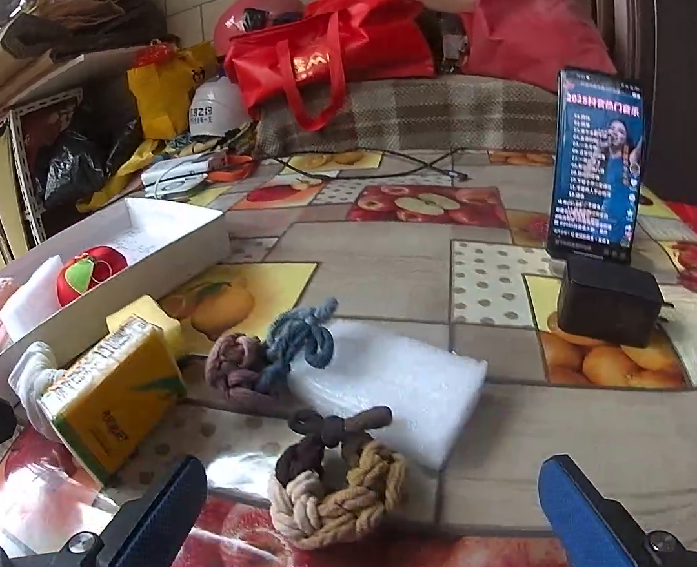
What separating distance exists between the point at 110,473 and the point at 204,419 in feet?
0.199

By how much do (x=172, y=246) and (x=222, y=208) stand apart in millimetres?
203

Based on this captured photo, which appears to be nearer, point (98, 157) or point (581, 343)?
point (581, 343)

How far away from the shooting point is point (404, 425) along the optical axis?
153mm

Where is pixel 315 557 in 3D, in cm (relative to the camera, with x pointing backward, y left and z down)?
(-12.2, 1.4, 10.1)

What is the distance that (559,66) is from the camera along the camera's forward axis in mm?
530

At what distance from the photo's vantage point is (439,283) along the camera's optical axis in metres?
0.282

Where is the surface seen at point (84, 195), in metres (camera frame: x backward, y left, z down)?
(-0.967, 0.771, -0.284)

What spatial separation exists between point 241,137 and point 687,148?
0.941 m

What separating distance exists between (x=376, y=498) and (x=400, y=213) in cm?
31.5

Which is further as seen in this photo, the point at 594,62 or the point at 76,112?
the point at 76,112

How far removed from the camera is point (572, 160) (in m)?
0.267

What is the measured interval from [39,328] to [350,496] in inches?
9.52

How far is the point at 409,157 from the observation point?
552mm

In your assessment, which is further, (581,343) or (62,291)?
(62,291)

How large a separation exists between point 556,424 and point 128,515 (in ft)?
0.592

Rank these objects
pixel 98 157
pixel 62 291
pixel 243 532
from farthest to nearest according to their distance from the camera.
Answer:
pixel 98 157
pixel 62 291
pixel 243 532

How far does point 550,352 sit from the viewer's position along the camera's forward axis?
0.209 m

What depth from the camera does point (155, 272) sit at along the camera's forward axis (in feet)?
0.961

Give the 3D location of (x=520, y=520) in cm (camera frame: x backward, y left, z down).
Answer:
(-12.5, -6.8, 9.1)

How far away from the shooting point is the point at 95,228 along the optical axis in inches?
17.63

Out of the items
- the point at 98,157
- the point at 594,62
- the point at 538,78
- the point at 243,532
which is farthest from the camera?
the point at 98,157

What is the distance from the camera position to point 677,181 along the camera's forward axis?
543 millimetres
